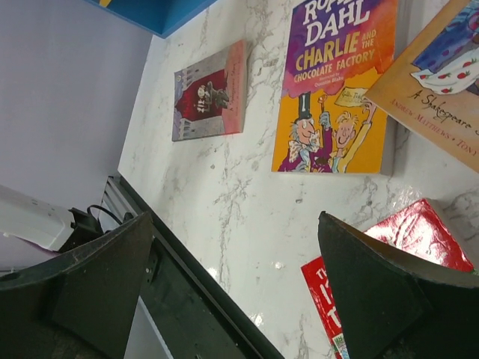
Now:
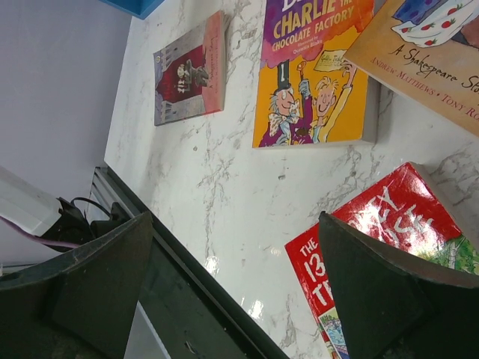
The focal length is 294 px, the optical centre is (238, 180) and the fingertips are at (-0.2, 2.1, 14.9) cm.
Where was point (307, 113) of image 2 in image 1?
[326, 144]
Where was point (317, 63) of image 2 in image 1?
[338, 98]
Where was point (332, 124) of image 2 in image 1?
[351, 156]
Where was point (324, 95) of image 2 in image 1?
[344, 128]
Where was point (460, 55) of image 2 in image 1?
[474, 105]
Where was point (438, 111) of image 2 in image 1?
[452, 153]
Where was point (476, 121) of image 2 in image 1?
out of view
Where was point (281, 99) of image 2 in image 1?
[302, 128]
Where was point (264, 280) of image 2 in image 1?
[278, 298]
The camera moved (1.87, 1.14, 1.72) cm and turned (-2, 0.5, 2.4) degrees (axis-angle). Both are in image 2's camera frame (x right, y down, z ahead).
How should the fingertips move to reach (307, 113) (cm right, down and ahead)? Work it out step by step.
Same point in image 1: (326, 144)
Lens distortion: small
With the camera's turn undone = (326, 144) rotated by (2, -0.5, -2.4) degrees = (322, 130)
Disparity in y = 130 − 113 = 17 px
Pixels from centre = 130 − 180 = -50 px
Depth = (focal length × move down − pixels from centre × move ahead) ÷ disparity = (294 × 1.14 − (-50) × 1.72) ÷ 17 = (335.16 − (-86)) ÷ 17 = 421.16 ÷ 17 = 24.8 cm
Right of the camera = (x − centre x) × depth ÷ focal length = (307 − 238) × 24.8 ÷ 294 = 5.8 cm
Down from the camera = (y − centre y) × depth ÷ focal length = (113 − 180) × 24.8 ÷ 294 = -5.7 cm
From the fingertips = (right, down, depth) − fingertips = (5.8, -5.7, 24.8) − (-0.2, 2.1, 14.9) = (6.0, -7.8, 9.9) cm
Between the fingers? no
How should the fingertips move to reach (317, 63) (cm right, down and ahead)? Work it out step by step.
Same point in image 1: (338, 98)
Lens distortion: small
With the camera's turn undone = (338, 98) rotated by (2, -0.5, -2.4) degrees = (332, 83)
Disparity in y = 83 − 63 = 20 px
Pixels from centre = 83 − 180 = -97 px
Depth = (focal length × move down − pixels from centre × move ahead) ÷ disparity = (294 × 1.14 − (-97) × 1.72) ÷ 20 = (335.16 − (-166.84)) ÷ 20 = 502 ÷ 20 = 25.1 cm
Right of the camera ≈ 6.9 cm
Down from the camera ≈ -10.1 cm
From the fingertips = (right, down, depth) − fingertips = (6.9, -10.1, 25.1) − (-0.2, 2.1, 14.9) = (7.1, -12.2, 10.2) cm
Between the fingers? no
